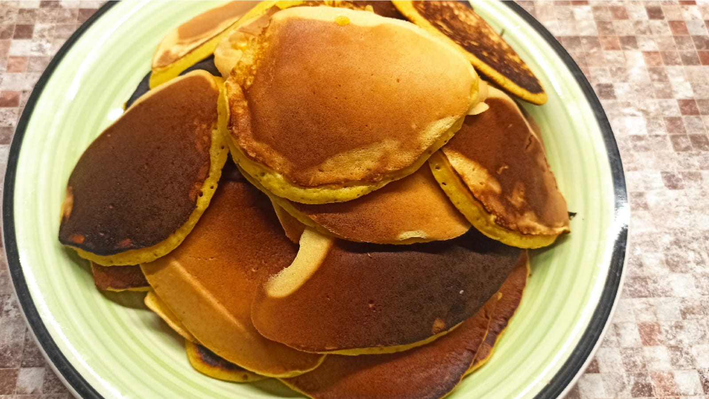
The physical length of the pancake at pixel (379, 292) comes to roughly 4.3 in.
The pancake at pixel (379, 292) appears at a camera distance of 10.5 in.
